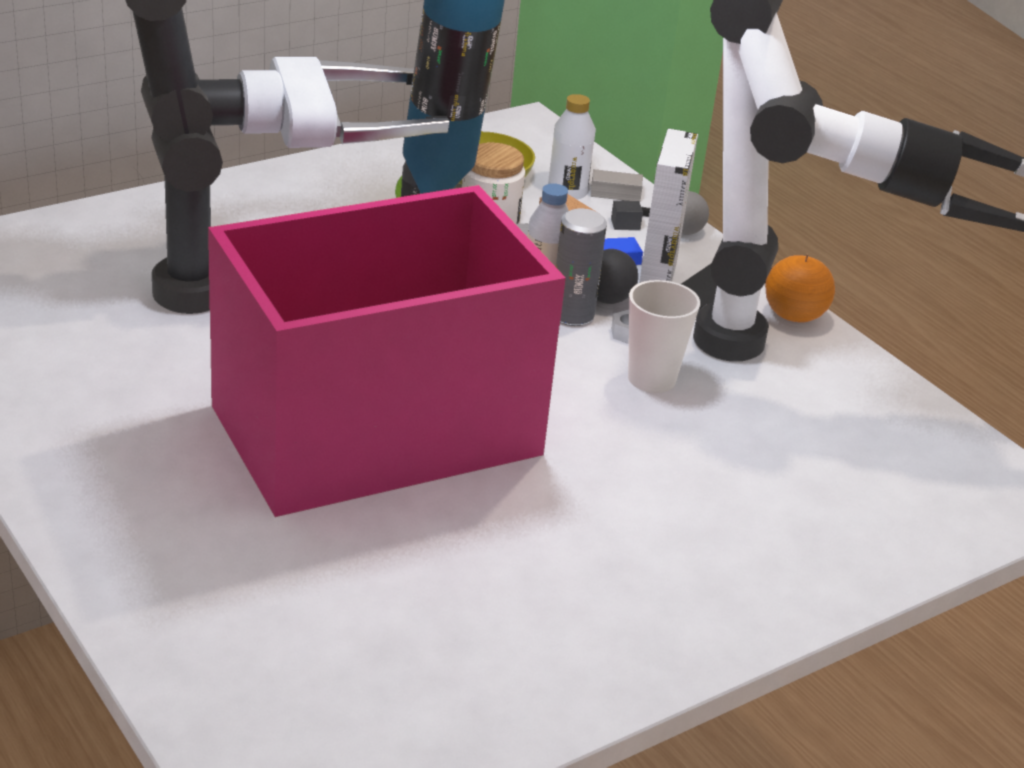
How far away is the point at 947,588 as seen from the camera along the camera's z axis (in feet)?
5.501

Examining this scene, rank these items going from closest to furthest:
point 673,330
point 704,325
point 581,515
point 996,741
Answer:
1. point 581,515
2. point 673,330
3. point 704,325
4. point 996,741

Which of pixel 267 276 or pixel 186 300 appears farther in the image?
pixel 186 300

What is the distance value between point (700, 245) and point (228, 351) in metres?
0.734

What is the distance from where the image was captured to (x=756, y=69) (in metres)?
1.767

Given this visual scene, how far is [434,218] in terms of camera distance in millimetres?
1801

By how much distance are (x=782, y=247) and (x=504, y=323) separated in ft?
7.326

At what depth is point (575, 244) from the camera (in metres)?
1.947

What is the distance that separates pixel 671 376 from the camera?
75.00 inches

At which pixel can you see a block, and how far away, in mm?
(616,185), 2270 mm

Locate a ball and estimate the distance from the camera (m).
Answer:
[616,276], 2.017 m

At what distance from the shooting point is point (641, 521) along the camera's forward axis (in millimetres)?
1721

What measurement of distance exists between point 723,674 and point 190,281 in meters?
0.793

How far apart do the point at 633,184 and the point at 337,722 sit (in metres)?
1.031

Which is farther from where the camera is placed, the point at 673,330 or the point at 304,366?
the point at 673,330

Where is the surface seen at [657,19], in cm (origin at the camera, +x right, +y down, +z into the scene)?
(31.2, -78.3, 364.3)

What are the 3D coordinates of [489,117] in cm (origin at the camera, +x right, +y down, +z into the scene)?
(-3.3, -38.6, 245.6)

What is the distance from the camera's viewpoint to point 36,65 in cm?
212.4

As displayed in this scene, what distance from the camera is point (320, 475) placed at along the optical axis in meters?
1.673
